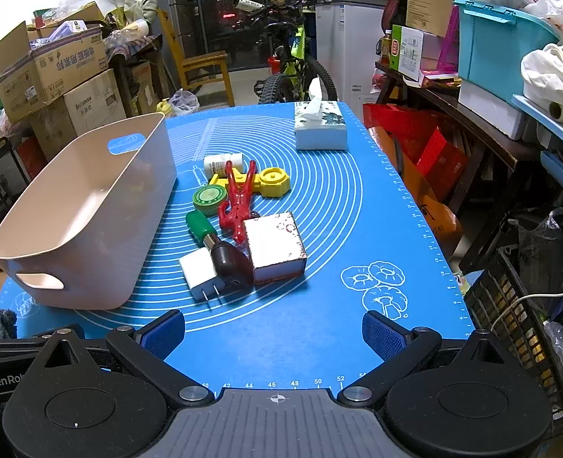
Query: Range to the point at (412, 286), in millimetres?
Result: 274 millimetres.
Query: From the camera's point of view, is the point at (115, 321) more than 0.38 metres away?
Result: Nope.
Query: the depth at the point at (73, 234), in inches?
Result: 14.5 inches.
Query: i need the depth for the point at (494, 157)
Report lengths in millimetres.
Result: 666 millimetres.
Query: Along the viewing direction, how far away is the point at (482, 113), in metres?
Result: 0.617 metres.
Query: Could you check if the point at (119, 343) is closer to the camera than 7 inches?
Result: Yep.
